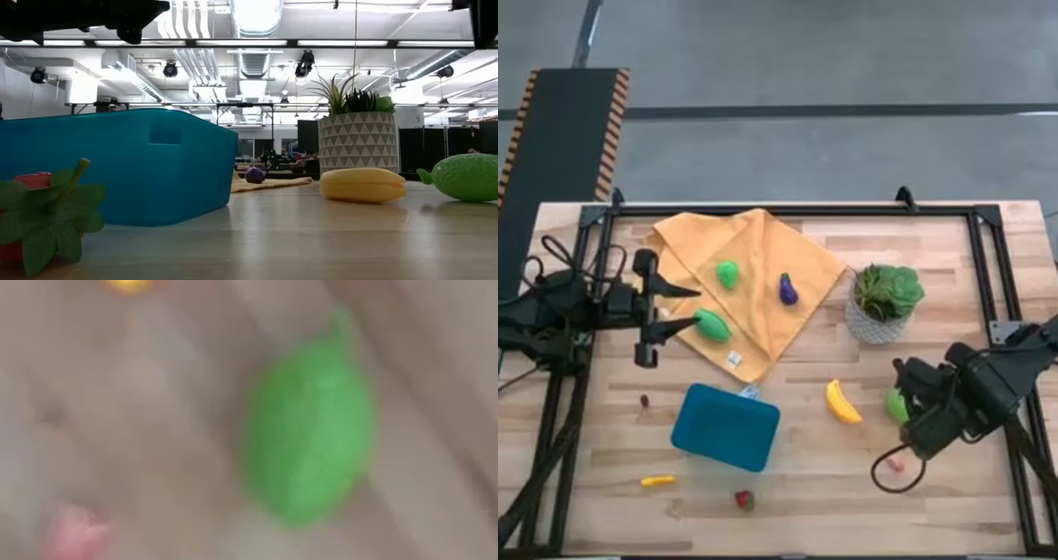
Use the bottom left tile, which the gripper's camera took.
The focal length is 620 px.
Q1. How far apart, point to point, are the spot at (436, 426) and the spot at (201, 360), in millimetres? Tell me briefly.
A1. About 104 millimeters apart.

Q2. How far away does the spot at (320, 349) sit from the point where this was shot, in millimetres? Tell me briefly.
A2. 244 millimeters, roughly.

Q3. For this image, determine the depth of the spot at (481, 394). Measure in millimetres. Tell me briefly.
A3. I'd say 263 millimeters.

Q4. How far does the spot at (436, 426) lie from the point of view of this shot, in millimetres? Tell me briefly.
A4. Approximately 263 millimeters.

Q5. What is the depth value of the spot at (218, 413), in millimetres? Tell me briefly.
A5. Around 262 millimeters.

